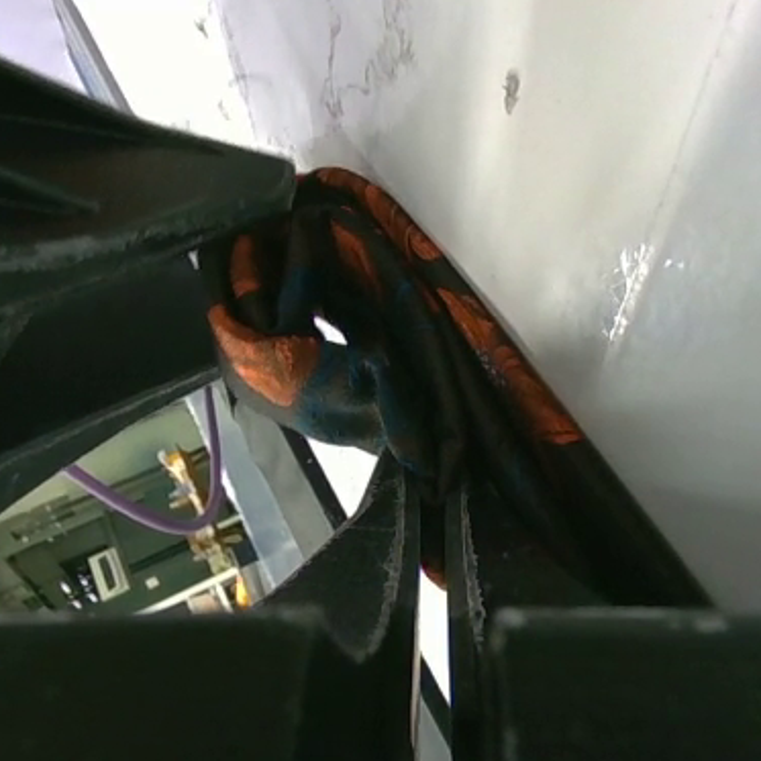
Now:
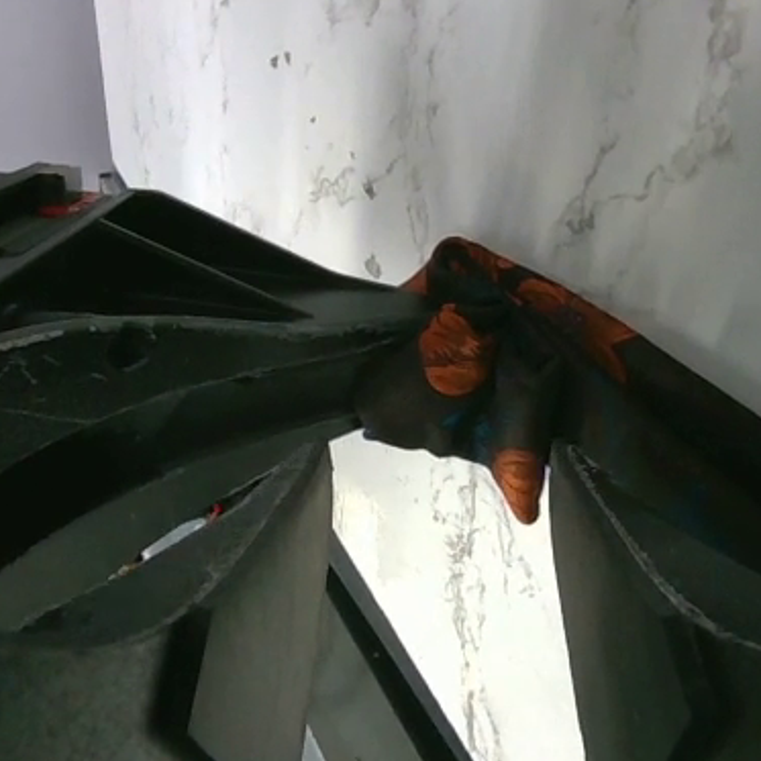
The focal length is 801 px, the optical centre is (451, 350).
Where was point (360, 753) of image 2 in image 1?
[309, 536]
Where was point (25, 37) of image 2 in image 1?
out of view
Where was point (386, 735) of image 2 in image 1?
[321, 527]
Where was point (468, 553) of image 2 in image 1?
hidden
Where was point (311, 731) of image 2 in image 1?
[280, 511]
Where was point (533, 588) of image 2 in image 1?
hidden
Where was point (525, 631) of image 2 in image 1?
hidden
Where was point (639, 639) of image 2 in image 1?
on the gripper
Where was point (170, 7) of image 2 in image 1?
out of view
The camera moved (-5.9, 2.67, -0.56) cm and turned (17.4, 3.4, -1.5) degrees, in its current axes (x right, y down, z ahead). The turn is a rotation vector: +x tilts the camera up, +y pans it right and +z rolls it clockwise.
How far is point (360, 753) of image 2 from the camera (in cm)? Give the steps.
Match in image 1: (309, 536)
Lens distortion: small
Corrected for the turn = (309, 536) rotated by (-17.4, -3.4, 1.5) degrees = (228, 821)
Disparity in x = 228 − 360 = -132 px
Pixels from centre = 228 − 451 = -223 px
Depth = (focal length × move right − pixels from centre × move ahead) / disparity = (801 × (-5.9) − (-223) × (-0.56)) / (-132) = (-4725.9 − 124.88) / (-132) = -4850.78 / (-132) = 36.7 cm
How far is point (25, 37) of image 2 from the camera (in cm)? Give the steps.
Match in image 1: out of view, so can't triangulate
Estimated depth ≈ 58.1 cm
